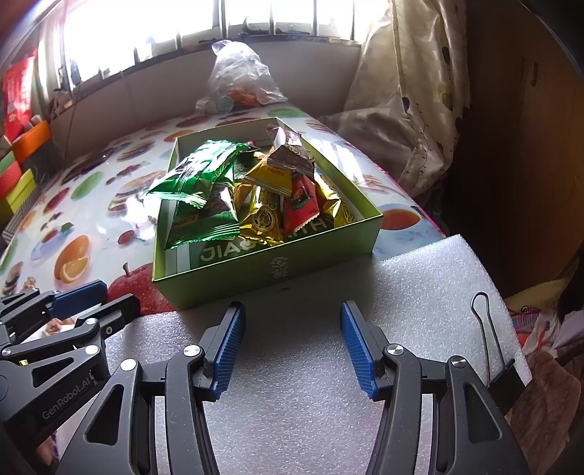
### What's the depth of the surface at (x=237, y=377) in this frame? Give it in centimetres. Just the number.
10.4

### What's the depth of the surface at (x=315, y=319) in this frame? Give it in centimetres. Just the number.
12.8

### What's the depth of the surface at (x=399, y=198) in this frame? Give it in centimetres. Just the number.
20.7

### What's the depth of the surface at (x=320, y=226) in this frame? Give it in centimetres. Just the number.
16.2

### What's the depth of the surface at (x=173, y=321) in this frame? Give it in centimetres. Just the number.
12.5

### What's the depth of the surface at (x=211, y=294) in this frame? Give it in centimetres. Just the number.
13.1

